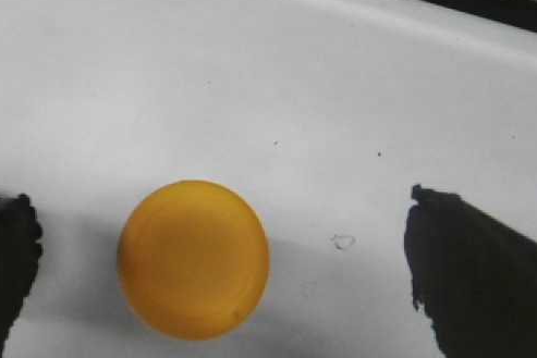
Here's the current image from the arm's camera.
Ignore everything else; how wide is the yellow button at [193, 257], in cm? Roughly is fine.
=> approx. 4 centimetres
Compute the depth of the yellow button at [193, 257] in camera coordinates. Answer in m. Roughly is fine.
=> approx. 0.13 metres
